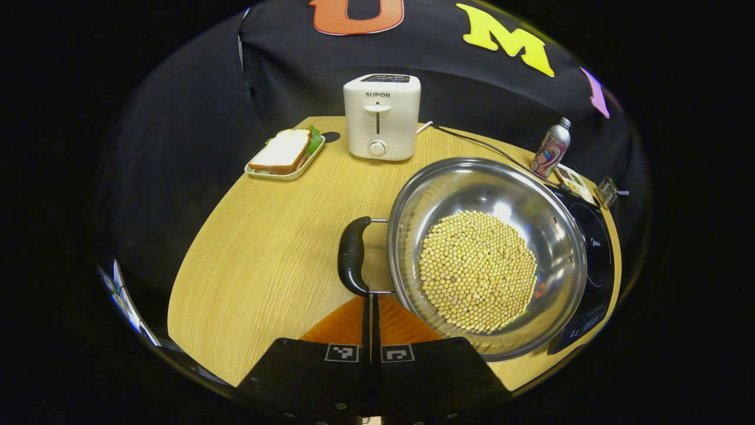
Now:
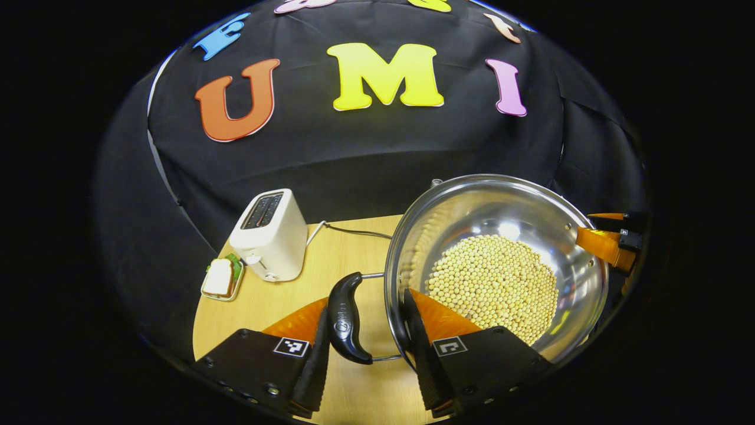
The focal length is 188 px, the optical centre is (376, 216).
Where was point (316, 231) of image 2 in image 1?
[423, 127]
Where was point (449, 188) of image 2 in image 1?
moved
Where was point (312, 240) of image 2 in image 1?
[420, 134]
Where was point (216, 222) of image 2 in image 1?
[285, 111]
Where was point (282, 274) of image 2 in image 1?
[392, 149]
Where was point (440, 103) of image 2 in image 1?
[551, 74]
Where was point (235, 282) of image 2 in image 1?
[307, 156]
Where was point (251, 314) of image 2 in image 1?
[320, 198]
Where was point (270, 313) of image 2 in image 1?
[356, 199]
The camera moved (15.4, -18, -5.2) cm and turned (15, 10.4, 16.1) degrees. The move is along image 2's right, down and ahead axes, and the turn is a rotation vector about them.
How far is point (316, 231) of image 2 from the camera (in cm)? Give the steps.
In image 1: (423, 127)
Lens distortion: too large to triangulate
Depth: about 50.8 cm
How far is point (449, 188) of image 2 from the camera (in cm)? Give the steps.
In image 1: it moved, so can't triangulate
Depth: about 17.9 cm
